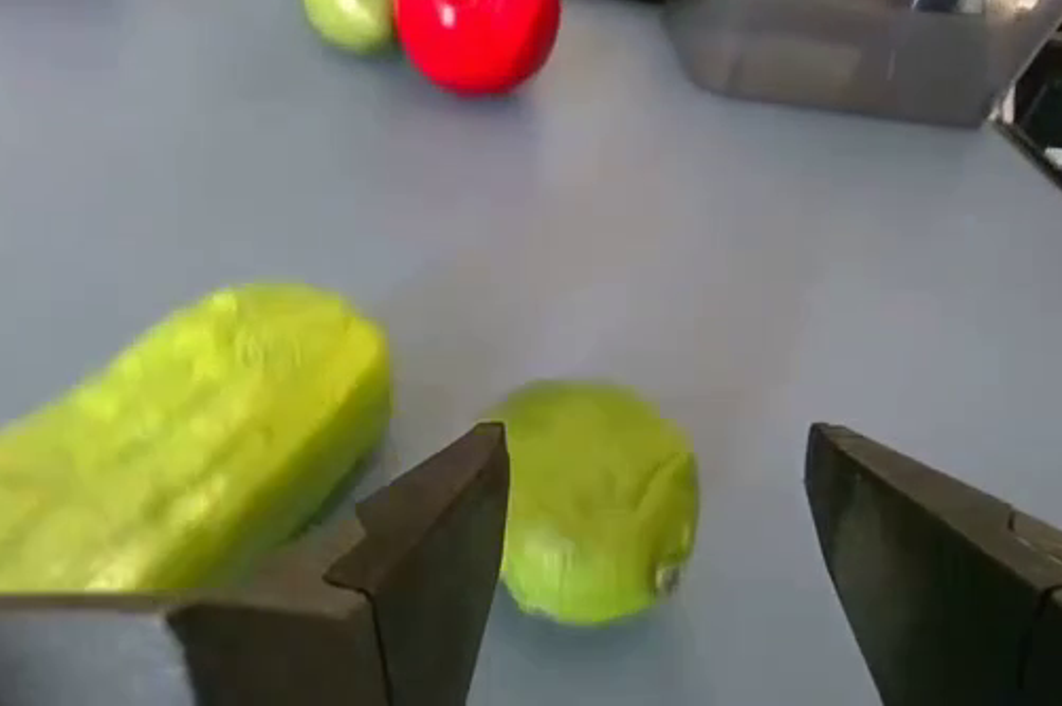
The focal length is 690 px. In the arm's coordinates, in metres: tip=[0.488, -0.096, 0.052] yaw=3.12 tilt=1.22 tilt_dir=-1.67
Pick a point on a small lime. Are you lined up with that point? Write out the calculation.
Small lime: at (593, 499)
Going straight down, the gripper lands at: (631, 528)
Offset right in the image ≈ -0.007 m
Offset up in the image ≈ 0.005 m
Image right, in the arm's axes = (cos(yaw), sin(yaw)) = (cos(3.12), sin(3.12)) = (-1.000, 0.022)
Image up, in the arm's axes = (-sin(yaw), cos(yaw)) = (-0.022, -1.000)
Move = offset right · image right + offset up · image up = -0.007 · (-1.000, 0.022) + 0.005 · (-0.022, -1.000) = (0.007, -0.005) m
Target = tip + move = (0.488, -0.096) + (0.007, -0.005) = (0.495, -0.101) m
Length of the move = √(0.007² + (-0.005)²) = 0.009 m
Lined up (within 0.02 m)? 0.009 < 0.02, so yes
